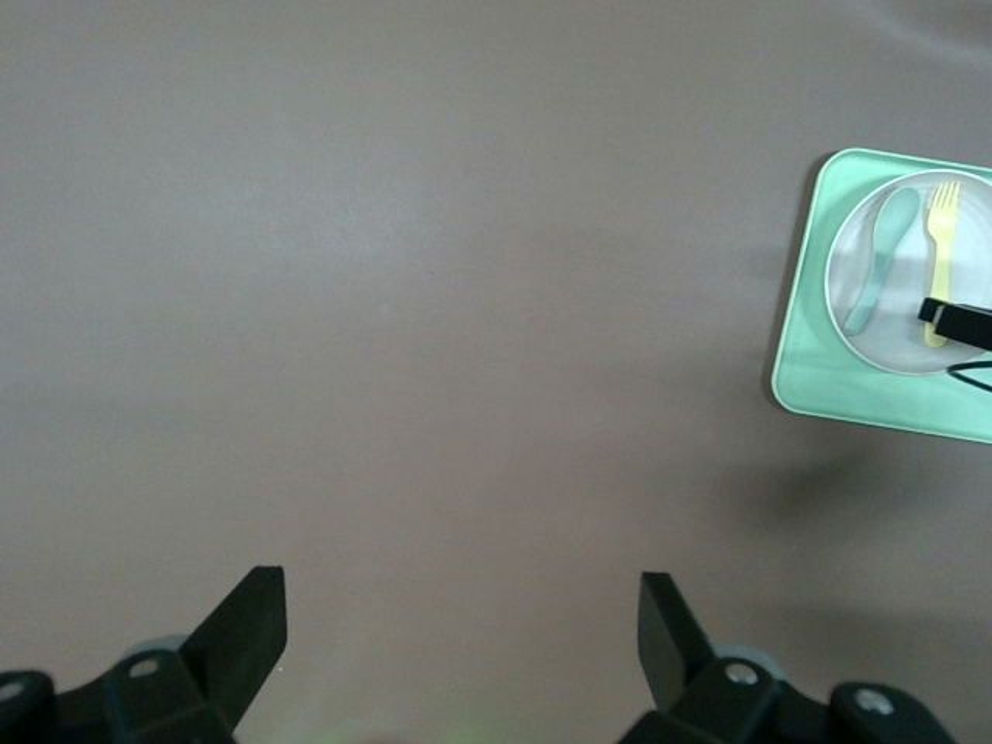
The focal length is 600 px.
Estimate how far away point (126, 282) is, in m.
0.62
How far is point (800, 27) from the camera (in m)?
0.57
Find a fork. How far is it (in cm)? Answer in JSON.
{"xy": [941, 220], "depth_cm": 58.2}
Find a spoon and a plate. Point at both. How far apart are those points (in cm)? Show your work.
Spoon: at (896, 216), depth: about 58.0 cm
Plate: at (890, 344), depth: about 60.3 cm
Difference across the image: about 12.4 cm
Depth difference = 60.3 - 58.0 = 2.3 cm
Distance = sqrt(difference across the image^2 + depth difference^2) = sqrt(12.4^2 + 2.3^2) = 12.6 cm
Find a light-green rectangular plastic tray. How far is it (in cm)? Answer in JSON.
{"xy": [817, 378], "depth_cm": 61.8}
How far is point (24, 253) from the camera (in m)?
0.62
